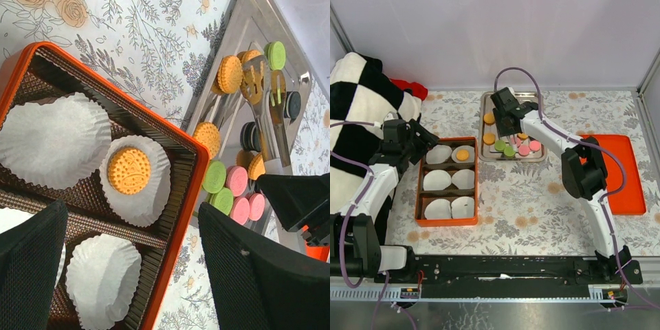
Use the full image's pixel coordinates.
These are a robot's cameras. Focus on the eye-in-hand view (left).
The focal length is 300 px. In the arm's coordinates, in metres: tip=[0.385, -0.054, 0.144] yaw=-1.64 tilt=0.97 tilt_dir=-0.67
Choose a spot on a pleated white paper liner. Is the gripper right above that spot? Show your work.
Pleated white paper liner: at (157, 186)
Going straight down, the gripper lands at: (43, 177)
Error right in the image ≈ 0.131 m
Error up in the image ≈ -0.023 m
Image right, in the arm's axes = (cos(yaw), sin(yaw)) = (cos(-1.64), sin(-1.64)) = (-0.069, -0.998)
Image up, in the arm's axes = (-sin(yaw), cos(yaw)) = (0.998, -0.069)
Move = error right * image right + error up * image up = 0.131 * (-0.069, -0.998) + (-0.023) * (0.998, -0.069) = (-0.032, -0.129) m
Target = tip + move = (0.385, -0.054) + (-0.032, -0.129) = (0.353, -0.183) m
Distance to move = sqrt((-0.032)^2 + (-0.129)^2) = 0.133 m
Lined up (within 0.02 m)? 0.133 >= 0.02, so no
